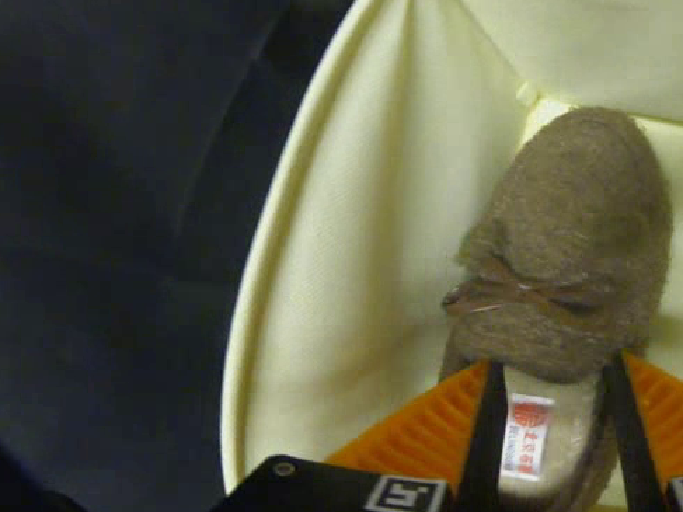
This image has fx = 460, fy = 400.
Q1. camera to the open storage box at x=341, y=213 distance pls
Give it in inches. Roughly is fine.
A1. 7 in

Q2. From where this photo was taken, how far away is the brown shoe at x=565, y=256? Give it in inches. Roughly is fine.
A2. 6 in

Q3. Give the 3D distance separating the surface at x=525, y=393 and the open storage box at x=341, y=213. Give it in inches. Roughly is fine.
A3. 4 in

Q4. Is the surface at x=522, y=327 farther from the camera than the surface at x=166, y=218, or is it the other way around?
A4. the surface at x=166, y=218

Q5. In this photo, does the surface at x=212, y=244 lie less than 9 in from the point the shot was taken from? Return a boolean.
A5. false

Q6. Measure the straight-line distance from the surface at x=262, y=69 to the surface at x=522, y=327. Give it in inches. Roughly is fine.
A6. 20 in

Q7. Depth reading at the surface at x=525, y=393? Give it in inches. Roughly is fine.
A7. 6 in

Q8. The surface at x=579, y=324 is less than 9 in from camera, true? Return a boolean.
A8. true

